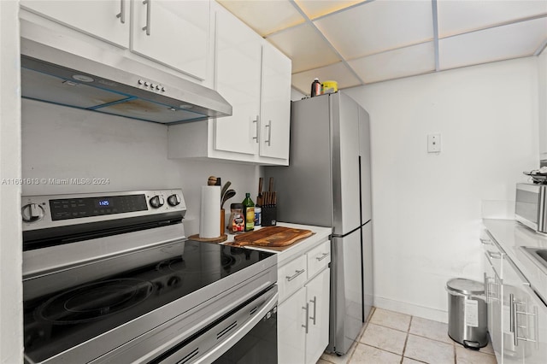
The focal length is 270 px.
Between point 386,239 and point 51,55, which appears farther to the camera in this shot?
point 386,239

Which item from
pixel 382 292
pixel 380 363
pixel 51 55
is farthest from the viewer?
pixel 382 292

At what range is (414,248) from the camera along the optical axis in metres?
2.56

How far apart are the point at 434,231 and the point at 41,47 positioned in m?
2.83

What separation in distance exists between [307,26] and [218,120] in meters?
0.90

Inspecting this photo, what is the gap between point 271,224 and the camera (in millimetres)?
2051

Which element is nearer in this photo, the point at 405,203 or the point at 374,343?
the point at 374,343

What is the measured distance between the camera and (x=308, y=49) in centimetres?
203

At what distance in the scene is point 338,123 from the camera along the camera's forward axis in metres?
1.96

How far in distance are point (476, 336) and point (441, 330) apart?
287mm

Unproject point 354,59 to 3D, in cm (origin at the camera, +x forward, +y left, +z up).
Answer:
(222, -66, 100)

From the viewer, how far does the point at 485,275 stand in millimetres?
2117

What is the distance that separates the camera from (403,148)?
2609 millimetres

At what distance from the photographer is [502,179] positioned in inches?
87.6

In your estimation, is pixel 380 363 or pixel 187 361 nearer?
pixel 187 361

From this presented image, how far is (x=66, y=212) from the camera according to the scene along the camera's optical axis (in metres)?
1.04

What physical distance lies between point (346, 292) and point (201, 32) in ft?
6.11

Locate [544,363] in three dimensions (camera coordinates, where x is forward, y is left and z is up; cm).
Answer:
(89, -88, -59)

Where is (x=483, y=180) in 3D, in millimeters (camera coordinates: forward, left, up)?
(2287, -1762, 11)

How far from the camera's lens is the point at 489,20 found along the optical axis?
1.67 metres

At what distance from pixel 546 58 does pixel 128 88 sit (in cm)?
270

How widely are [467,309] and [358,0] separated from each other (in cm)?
226

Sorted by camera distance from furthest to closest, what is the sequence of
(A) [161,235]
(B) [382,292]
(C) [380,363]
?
(B) [382,292], (C) [380,363], (A) [161,235]
